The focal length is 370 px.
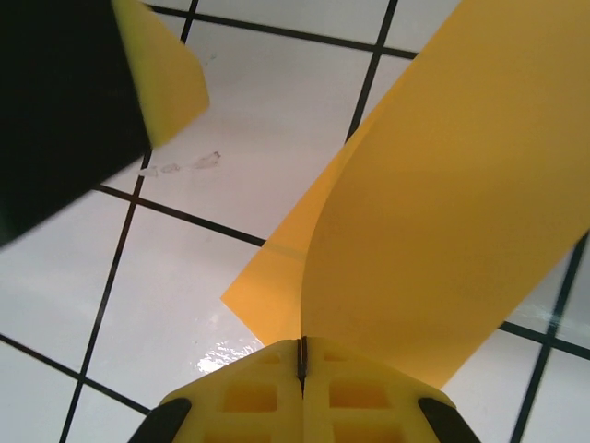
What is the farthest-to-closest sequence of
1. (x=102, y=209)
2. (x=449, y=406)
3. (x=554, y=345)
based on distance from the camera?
(x=102, y=209) → (x=554, y=345) → (x=449, y=406)

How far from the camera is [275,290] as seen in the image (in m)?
0.170

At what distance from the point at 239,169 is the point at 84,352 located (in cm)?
13.0

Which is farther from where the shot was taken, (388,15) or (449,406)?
(388,15)

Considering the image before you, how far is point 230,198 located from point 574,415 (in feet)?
0.550

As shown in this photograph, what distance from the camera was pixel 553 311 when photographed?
0.142 meters

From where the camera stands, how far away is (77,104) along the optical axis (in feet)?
0.236

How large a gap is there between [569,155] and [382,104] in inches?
3.02

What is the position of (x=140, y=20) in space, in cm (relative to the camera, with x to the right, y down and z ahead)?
(-3.4, -4.5, 8.0)

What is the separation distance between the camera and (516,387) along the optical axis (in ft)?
0.473

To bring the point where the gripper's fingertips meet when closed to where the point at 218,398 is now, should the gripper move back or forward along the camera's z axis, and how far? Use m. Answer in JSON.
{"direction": "back", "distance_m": 0.029}

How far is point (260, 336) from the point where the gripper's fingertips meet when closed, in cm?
8.2

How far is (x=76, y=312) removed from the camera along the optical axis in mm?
197

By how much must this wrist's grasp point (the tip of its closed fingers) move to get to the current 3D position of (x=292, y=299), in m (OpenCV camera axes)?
(-0.003, 0.000, 0.075)

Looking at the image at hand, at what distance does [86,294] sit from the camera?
0.195 metres

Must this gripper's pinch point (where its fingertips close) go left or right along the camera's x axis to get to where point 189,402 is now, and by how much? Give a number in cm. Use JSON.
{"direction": "left", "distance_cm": 2.0}

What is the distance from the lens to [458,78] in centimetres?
15.3

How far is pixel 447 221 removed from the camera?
5.90 inches

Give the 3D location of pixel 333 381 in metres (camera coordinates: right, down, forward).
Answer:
(0.007, 0.030, 0.070)

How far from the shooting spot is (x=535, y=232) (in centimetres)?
14.4

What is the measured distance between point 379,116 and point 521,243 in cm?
7.9

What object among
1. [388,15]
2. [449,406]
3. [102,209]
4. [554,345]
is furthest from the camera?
[102,209]

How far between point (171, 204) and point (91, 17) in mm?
119

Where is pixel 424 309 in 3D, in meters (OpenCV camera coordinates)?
(0.054, 0.035, 0.151)

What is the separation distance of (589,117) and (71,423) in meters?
0.283

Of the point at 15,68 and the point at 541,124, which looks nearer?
the point at 15,68

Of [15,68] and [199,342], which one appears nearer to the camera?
[15,68]
